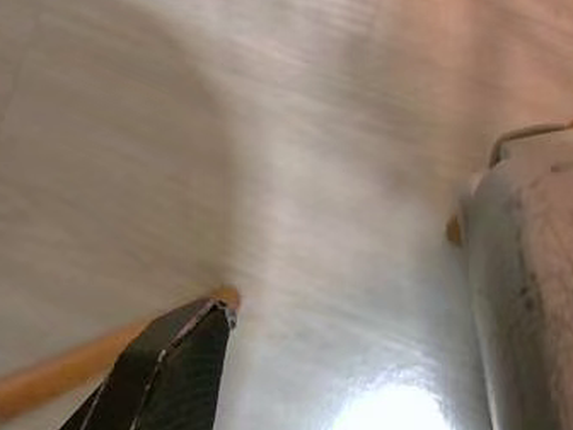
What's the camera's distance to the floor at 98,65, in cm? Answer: around 58.0 cm
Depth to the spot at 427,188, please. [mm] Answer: around 531 mm
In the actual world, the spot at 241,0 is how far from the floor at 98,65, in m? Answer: around 0.124 m
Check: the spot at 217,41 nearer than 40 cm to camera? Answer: no
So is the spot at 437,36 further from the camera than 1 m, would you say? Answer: no
